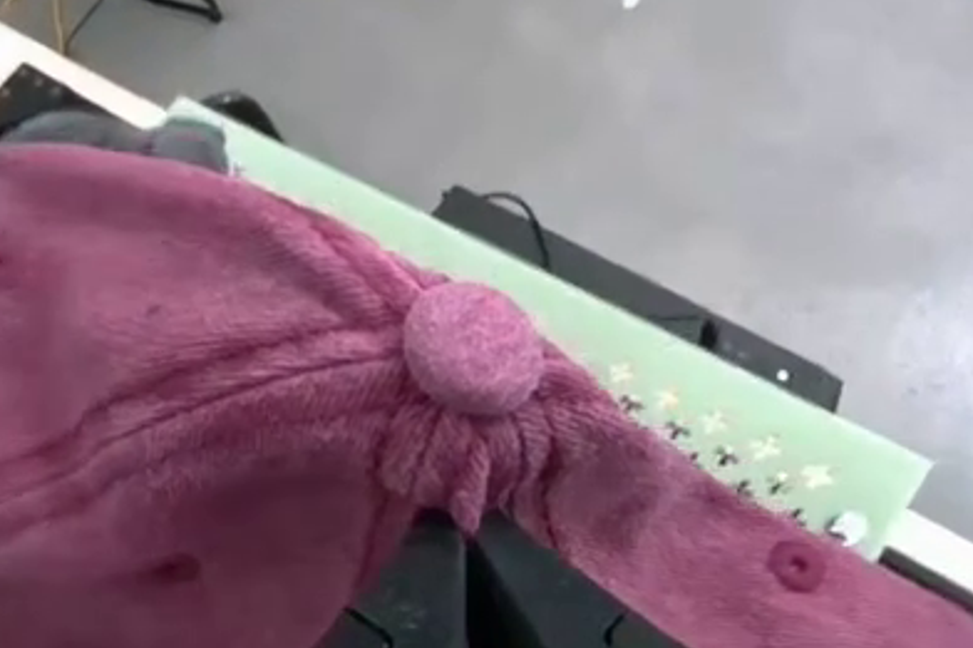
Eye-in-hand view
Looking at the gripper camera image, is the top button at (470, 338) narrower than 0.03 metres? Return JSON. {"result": true}
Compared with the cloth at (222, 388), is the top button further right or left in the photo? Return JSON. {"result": "right"}
